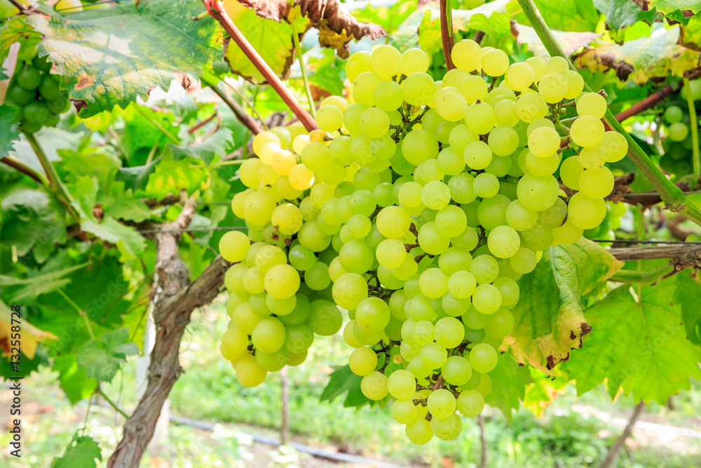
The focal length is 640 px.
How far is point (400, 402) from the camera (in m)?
0.30
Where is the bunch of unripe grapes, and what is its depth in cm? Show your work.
Position in the image: (425, 217)
Opposite edges: (240, 379), (565, 62)
Size in pixels = sqrt((565 - 240)^2 + (379 - 62)^2) = 454 px
Physical size ≈ 22.4 cm
Distance from the camera = focal length * physical size / size in pixels = 640 * 22.4 / 454 = 31.6 cm
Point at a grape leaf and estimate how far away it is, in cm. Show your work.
Position in the image: (556, 303)
Opposite edges: (524, 362), (590, 241)
Size in pixels = sqrt((590 - 524)^2 + (362 - 241)^2) = 138 px
Physical size ≈ 7.9 cm
Distance from the camera = focal length * physical size / size in pixels = 640 * 7.9 / 138 = 36.6 cm
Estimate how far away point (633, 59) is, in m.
0.46
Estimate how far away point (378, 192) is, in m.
0.33
